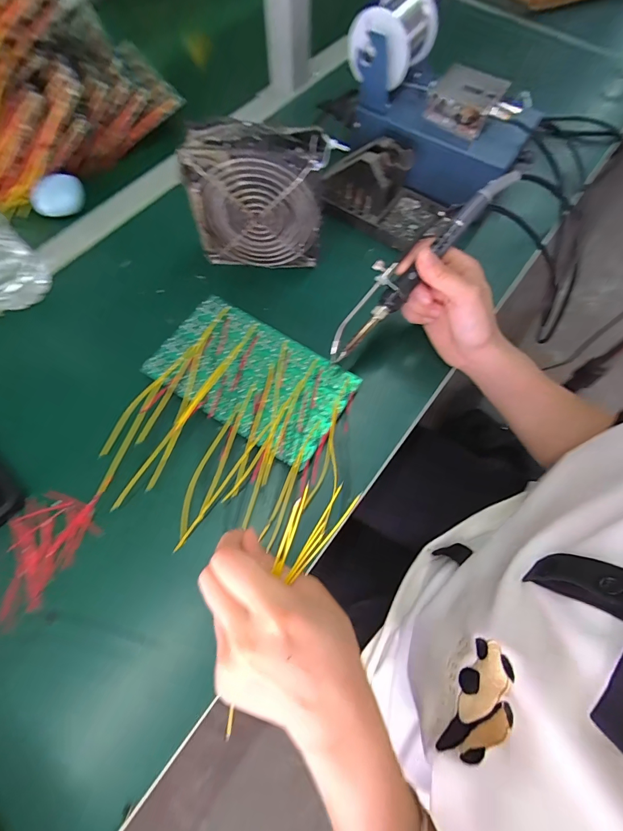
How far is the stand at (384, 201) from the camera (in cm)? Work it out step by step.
Edge pixels: (351, 151), (410, 247)
Actual size across the view ≈ 12.3 cm
Size in the image = √((410 - 351)² + (247 - 151)²) = 113 px
Focal length ≈ 380 px
Distance from the camera = focal length · actual size / size in the image = 380 · 12.3 / 113 = 41.4 cm
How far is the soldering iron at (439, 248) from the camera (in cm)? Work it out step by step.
Edge pixels: (517, 167), (334, 363)
Actual size across the view ≈ 22.6 cm
Size in the image = √((517 - 334)² + (363 - 167)²) = 268 px
Distance from the camera = focal length · actual size / size in the image = 380 · 22.6 / 268 = 32.0 cm
